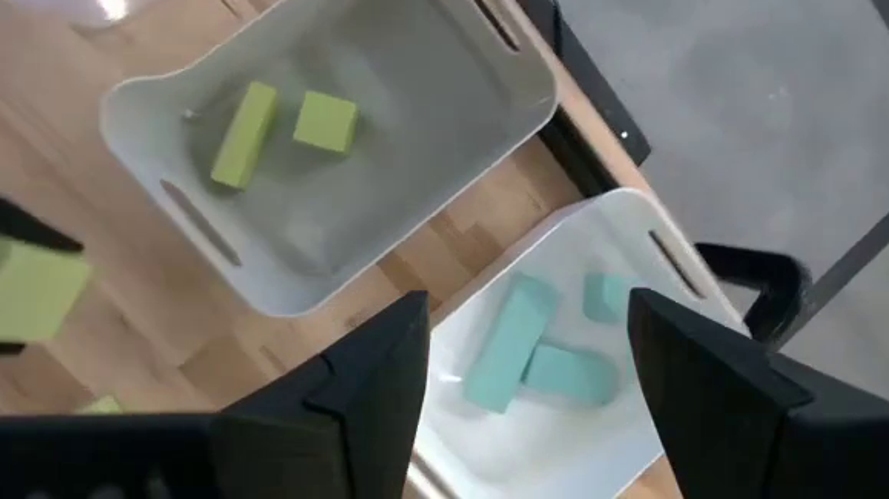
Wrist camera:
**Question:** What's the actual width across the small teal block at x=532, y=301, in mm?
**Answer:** That'd be about 32 millimeters.

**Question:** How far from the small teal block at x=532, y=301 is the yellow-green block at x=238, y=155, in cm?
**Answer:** Close to 20.4 centimeters.

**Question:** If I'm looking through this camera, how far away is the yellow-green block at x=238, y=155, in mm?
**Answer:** Approximately 291 millimeters.

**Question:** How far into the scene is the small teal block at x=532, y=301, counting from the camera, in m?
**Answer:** 0.336 meters, roughly.

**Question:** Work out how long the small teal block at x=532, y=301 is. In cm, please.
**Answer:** around 9.3 centimeters

